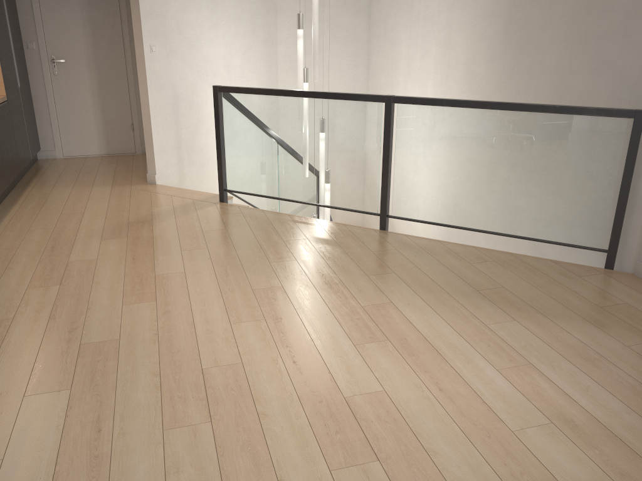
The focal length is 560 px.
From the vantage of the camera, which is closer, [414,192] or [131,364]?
[131,364]

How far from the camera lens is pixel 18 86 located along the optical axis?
226 inches

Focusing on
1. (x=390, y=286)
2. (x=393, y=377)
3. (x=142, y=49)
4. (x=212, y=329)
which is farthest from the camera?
(x=142, y=49)

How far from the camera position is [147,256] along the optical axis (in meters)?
3.72

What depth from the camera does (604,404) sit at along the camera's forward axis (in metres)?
2.25

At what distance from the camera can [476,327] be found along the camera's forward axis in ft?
9.33

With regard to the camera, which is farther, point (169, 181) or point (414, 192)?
point (169, 181)

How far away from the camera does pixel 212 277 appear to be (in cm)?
340

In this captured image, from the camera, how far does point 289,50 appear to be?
7.00 metres

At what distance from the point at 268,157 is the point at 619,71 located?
8.45 ft

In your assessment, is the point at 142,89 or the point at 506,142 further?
the point at 142,89

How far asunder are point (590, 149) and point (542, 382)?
171cm

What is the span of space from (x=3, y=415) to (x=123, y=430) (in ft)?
1.65

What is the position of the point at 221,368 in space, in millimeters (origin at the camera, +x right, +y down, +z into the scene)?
(-443, 572, 2479)

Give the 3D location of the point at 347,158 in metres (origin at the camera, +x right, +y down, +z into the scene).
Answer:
(0.20, -0.62, 4.23)

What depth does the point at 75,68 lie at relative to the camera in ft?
20.9

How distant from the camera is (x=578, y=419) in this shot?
7.10 ft

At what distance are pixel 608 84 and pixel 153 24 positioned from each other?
3.86m

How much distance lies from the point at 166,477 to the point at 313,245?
225 cm

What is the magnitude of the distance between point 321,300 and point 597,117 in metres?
2.00

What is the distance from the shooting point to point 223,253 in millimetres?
3783

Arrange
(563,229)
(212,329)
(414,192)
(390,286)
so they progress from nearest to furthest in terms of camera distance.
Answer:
(212,329)
(390,286)
(563,229)
(414,192)

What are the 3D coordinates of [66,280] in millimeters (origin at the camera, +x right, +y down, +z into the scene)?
(-1531, 243, 3348)
